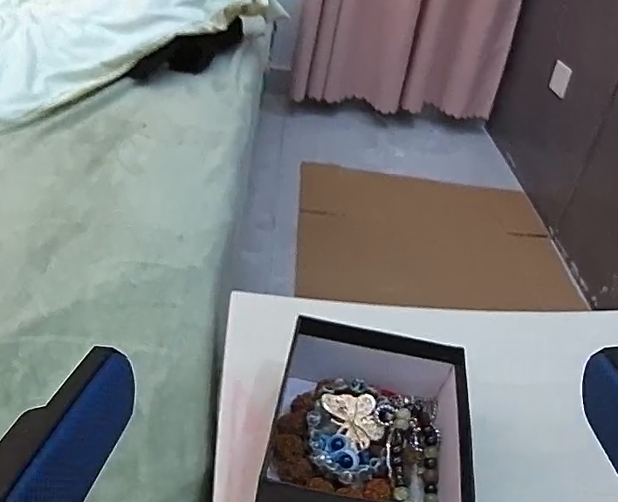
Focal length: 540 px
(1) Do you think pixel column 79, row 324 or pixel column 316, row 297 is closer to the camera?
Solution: Pixel column 79, row 324.
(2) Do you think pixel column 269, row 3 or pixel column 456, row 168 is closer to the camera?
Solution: Pixel column 269, row 3.
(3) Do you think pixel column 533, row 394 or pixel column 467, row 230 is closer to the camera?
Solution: Pixel column 533, row 394.
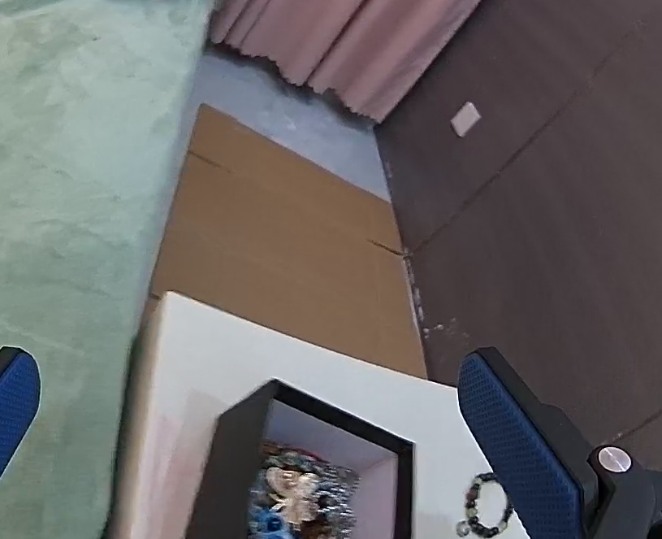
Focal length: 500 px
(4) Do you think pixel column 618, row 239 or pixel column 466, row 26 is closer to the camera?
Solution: Pixel column 618, row 239.
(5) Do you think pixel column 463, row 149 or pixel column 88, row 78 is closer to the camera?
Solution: Pixel column 88, row 78.
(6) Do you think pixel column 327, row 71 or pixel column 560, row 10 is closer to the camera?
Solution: Pixel column 560, row 10.
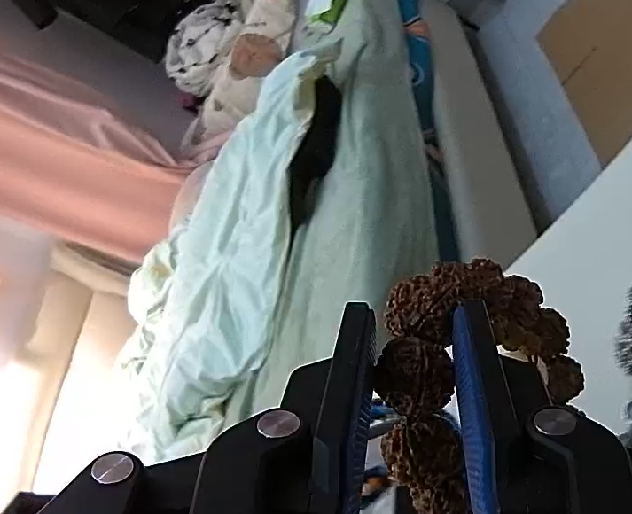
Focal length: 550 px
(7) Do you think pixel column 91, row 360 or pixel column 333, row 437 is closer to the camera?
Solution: Pixel column 333, row 437.
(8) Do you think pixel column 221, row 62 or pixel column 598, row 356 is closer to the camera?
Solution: Pixel column 598, row 356.
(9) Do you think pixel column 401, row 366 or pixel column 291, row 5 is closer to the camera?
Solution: Pixel column 401, row 366.
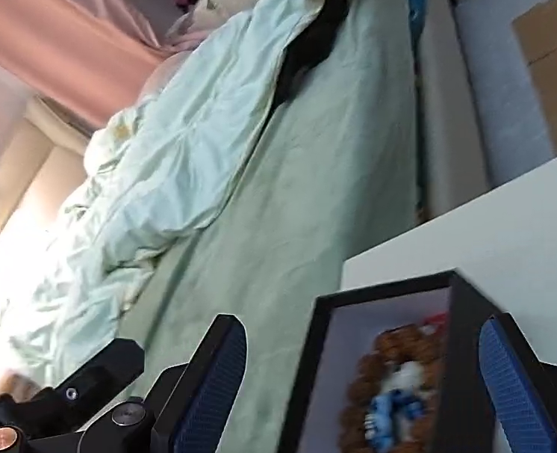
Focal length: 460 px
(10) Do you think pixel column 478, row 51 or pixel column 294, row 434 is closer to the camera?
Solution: Pixel column 294, row 434.
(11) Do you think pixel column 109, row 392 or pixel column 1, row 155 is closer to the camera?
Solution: Pixel column 109, row 392.
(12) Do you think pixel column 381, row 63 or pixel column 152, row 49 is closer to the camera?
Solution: Pixel column 381, row 63.
